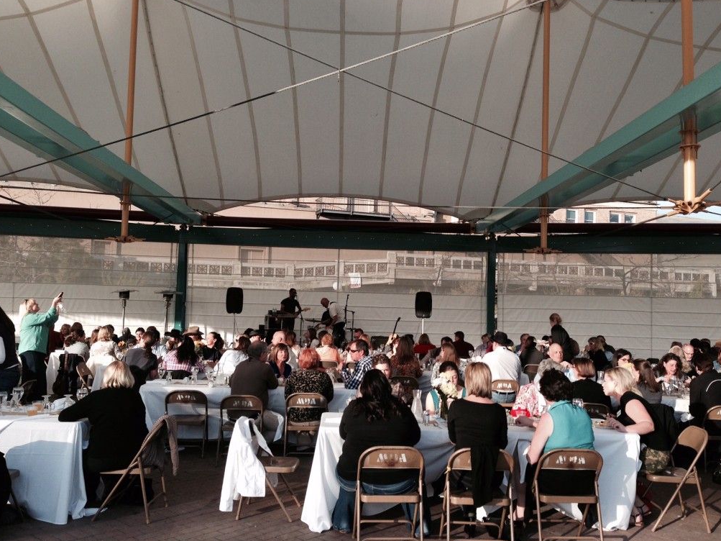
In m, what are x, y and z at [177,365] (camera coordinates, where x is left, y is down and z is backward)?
(2.09, 1.09, -8.12)

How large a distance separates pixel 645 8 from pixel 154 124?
820cm

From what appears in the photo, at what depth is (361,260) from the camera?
15.8 m

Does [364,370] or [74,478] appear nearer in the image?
[74,478]

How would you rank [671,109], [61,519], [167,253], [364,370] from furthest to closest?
[167,253] → [364,370] → [671,109] → [61,519]

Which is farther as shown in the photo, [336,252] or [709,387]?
[336,252]

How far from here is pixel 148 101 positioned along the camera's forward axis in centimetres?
1211

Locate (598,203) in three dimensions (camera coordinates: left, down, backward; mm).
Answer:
(-4658, -1316, -13919)

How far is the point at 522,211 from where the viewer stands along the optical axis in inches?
469

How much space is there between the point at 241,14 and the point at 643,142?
6655mm

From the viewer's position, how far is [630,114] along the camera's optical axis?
12.1 meters

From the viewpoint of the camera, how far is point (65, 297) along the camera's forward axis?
50.3 ft

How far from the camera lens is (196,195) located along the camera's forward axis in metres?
13.9

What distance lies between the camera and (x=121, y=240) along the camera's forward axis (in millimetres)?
10392

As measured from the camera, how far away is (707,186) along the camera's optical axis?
13.3 meters

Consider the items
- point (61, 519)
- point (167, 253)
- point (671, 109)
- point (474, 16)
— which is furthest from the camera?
point (167, 253)

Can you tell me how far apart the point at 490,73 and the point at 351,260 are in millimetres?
5536

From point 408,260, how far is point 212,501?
35.4 ft

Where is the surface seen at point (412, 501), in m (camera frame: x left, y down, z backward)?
(-0.33, 1.44, -4.42)

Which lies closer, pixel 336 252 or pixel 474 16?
pixel 474 16

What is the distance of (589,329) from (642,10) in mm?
7312

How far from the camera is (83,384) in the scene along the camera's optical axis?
931 centimetres

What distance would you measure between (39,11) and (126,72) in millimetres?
1530
